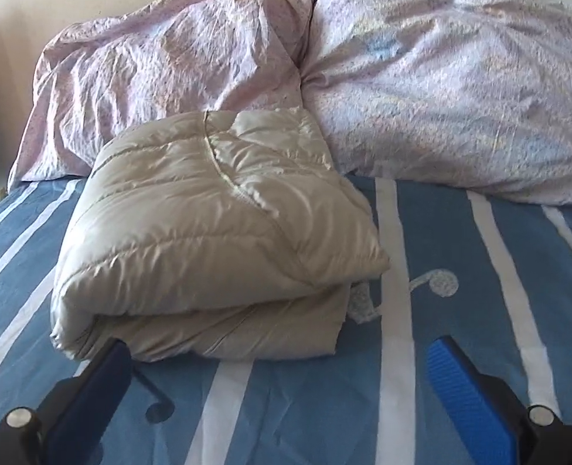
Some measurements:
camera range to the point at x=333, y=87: 19.3 in
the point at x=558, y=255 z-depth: 13.7 in
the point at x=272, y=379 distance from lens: 10.4 in
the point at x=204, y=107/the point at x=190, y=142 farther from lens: the point at x=204, y=107
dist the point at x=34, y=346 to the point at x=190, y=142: 10.6 in
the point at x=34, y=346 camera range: 11.4 in
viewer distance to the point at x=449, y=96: 15.9 in
